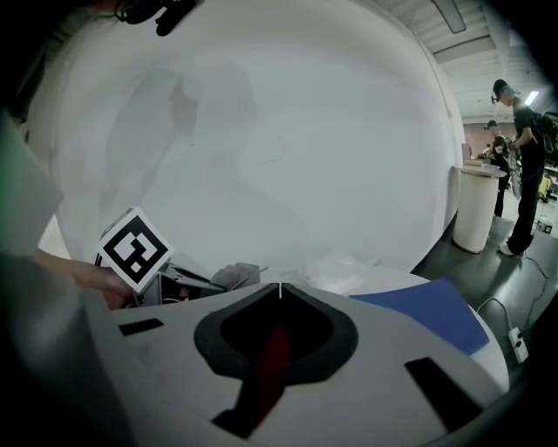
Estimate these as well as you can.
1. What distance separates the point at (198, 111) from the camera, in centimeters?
23.7 cm.
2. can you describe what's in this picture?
it's a fisheye view over a white surface with a plain pale backdrop behind it. on the left there's a hand near a device with a black and white square marker, with a crumpled grey item and something clear and plasticky close by, and a flat blue patch on the right. people are visible in the background at the far right, by a white round stand.
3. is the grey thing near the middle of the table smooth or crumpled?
crumpled
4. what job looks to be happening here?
handling items on a table with grippers, exact task unclear
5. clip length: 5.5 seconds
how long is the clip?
5.5 seconds
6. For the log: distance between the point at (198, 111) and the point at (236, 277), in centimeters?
38.7 cm.
